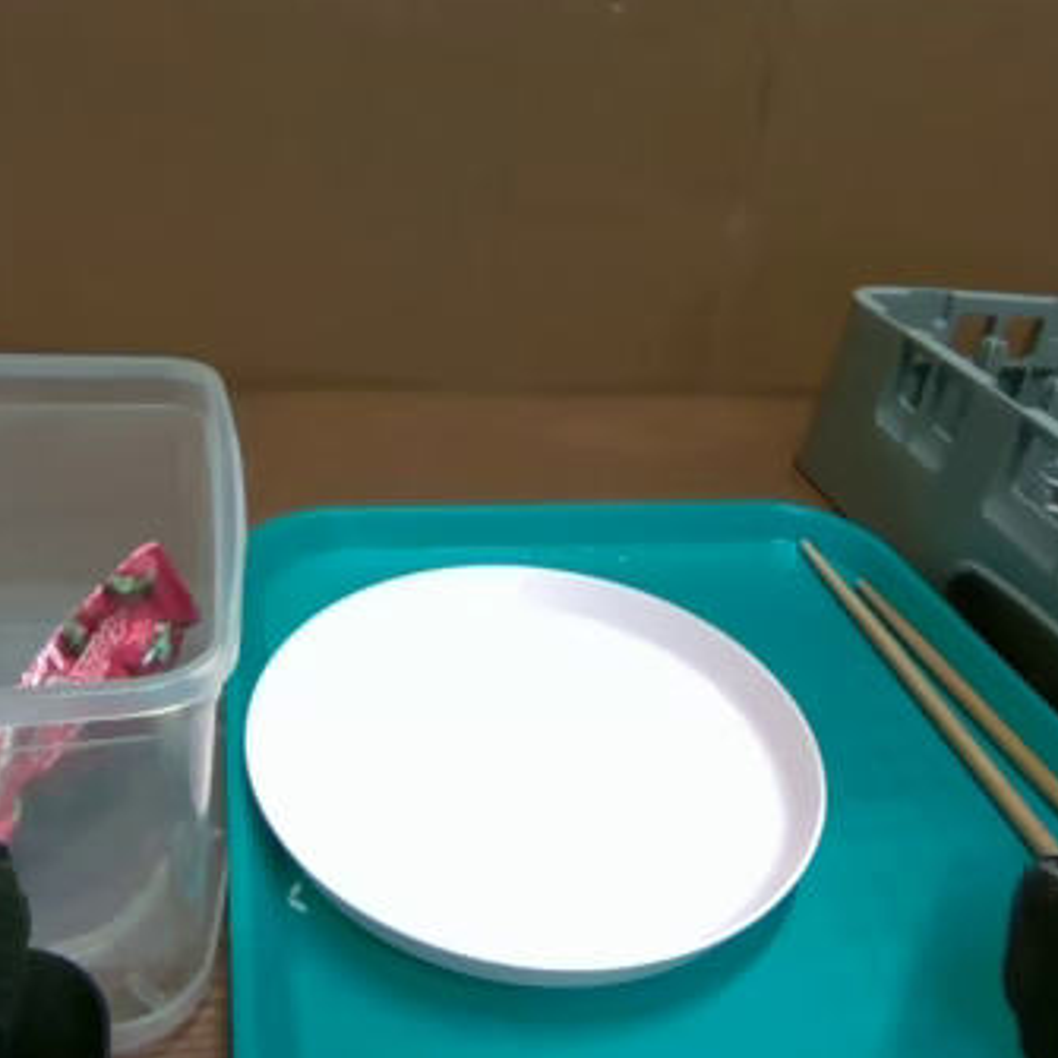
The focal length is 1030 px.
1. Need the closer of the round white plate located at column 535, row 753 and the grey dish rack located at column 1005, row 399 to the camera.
Pretty sure it's the round white plate.
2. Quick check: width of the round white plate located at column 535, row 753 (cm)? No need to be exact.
About 18 cm.
